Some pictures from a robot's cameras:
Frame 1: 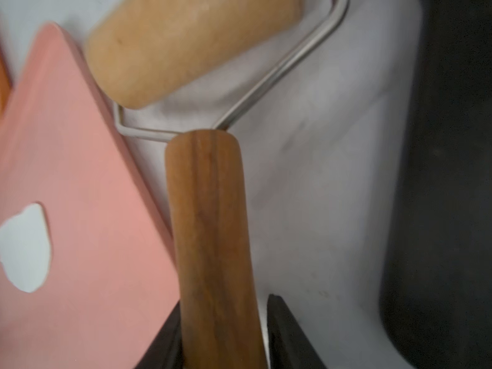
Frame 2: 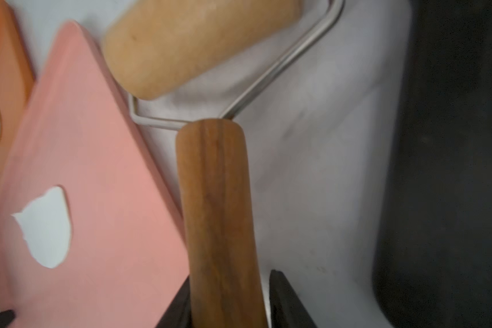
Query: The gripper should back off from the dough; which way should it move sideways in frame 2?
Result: right
